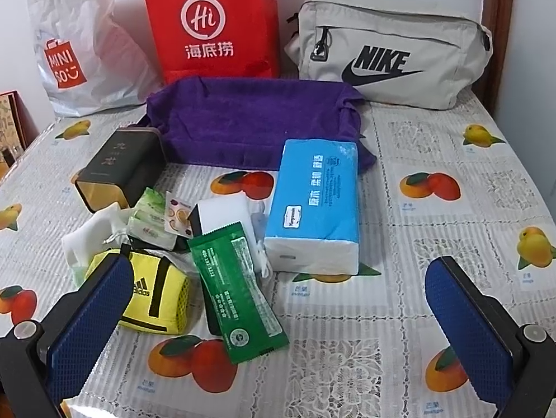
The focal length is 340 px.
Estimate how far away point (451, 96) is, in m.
0.556
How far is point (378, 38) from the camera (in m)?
0.548
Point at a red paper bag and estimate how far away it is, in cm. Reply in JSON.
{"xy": [211, 3], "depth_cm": 55.4}
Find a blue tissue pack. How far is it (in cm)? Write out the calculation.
Pixel: (314, 216)
Edges: (272, 205), (357, 207)
Apparent size = sqrt((357 - 272)**2 + (207 - 205)**2) = 85 px
Physical size ~ 8.4 cm
Depth = focal length * physical size / apparent size = 340 * 8.4 / 85 = 33.6 cm
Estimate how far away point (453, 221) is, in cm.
36.7
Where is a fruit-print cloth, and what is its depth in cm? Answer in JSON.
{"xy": [345, 405], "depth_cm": 22.1}
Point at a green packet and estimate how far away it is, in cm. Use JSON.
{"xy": [221, 253], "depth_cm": 31.1}
